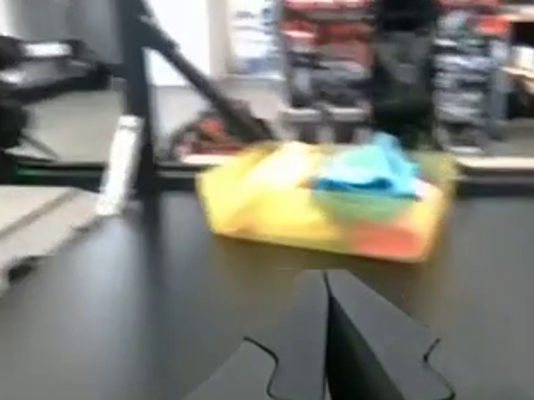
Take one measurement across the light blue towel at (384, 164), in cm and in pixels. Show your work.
Physical span: about 9.2 cm
Endpoints: (330, 160), (418, 168)
Span in the image = sqrt((418 - 330)^2 + (168 - 160)^2) = 88 px
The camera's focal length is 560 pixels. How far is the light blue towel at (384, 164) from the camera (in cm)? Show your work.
Depth = focal length * physical span / span in the image = 560 * 9.2 / 88 = 58.5 cm
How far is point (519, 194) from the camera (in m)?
0.698
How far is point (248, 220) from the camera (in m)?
0.589
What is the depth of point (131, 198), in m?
0.753
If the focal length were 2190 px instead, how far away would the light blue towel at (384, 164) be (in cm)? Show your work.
Depth = focal length * physical span / span in the image = 2190 * 9.2 / 88 = 229.0 cm
